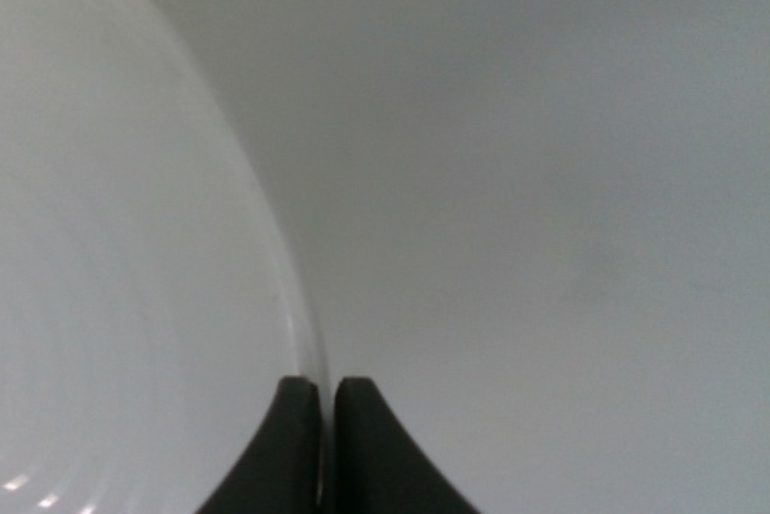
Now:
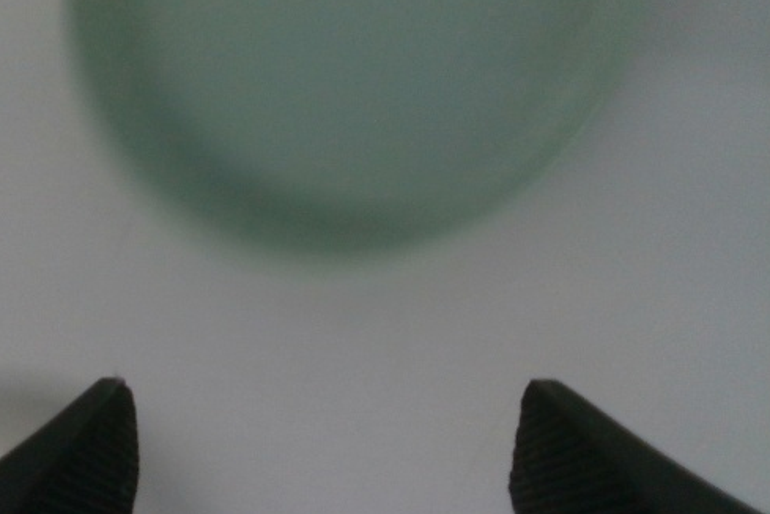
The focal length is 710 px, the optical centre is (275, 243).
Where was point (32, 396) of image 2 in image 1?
out of view
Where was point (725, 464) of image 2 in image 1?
out of view
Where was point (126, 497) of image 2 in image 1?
on the gripper
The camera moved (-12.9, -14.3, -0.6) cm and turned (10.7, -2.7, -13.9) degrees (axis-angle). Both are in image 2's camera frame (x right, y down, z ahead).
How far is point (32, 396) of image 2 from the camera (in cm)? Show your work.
Match in image 1: out of view, so can't triangulate
Estimated depth ≈ 24.8 cm
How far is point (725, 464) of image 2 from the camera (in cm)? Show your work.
Match in image 1: out of view, so can't triangulate
Estimated depth ≈ 20.7 cm
